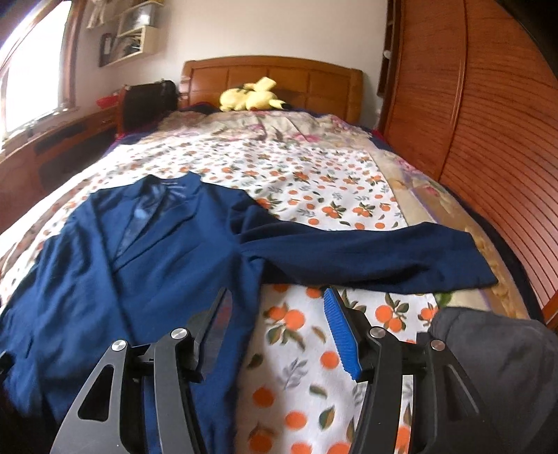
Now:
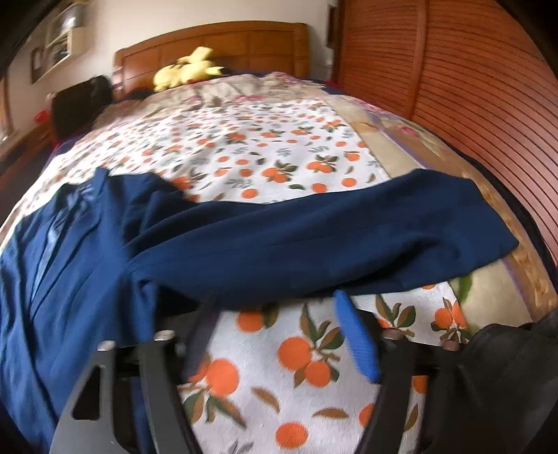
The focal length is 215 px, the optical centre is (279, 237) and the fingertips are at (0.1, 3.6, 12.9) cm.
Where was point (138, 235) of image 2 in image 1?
[243, 231]
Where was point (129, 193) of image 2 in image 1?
[226, 200]
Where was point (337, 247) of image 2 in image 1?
[367, 260]
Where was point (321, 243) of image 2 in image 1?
[359, 256]
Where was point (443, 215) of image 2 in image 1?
[437, 254]
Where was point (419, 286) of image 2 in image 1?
[413, 293]
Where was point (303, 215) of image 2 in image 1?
[350, 239]
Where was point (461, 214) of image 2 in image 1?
[450, 255]
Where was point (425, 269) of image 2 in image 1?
[418, 283]
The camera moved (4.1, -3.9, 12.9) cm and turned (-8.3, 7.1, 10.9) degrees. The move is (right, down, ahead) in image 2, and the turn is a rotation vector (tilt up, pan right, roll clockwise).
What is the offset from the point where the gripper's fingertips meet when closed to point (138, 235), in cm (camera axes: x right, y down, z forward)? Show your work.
Same point in image 1: (243, 231)
Lens distortion: too large to triangulate
Depth by eye ≈ 18.6 cm
Right of the camera ≈ -14.5 cm
Down from the camera ≈ -0.3 cm
From the fingertips = (right, down, depth) − fingertips = (-14.5, -0.3, 18.6) − (0.1, 3.6, 12.9) = (-14.6, -3.9, 5.7) cm
Between the fingers? no
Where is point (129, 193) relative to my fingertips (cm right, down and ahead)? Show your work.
Same point in image 1: (226, 200)
Lens distortion: too large to triangulate
Depth by eye ≈ 23.4 cm
Right of the camera ≈ -20.2 cm
Down from the camera ≈ -6.0 cm
From the fingertips = (right, down, depth) − fingertips = (-20.2, -6.0, 23.4) − (0.1, 3.6, 12.9) = (-20.3, -9.6, 10.5) cm
Between the fingers? no
